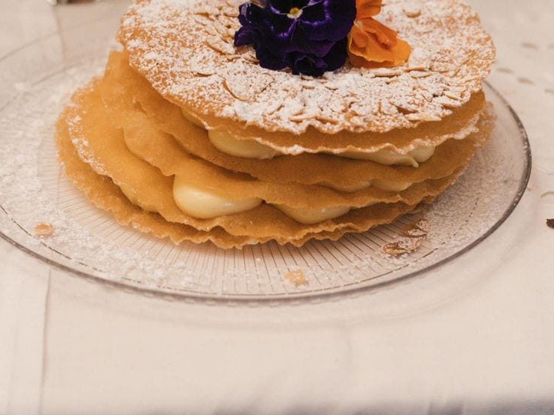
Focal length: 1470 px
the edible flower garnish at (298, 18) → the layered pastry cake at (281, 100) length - 6 centimetres
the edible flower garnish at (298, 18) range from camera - 80 centimetres
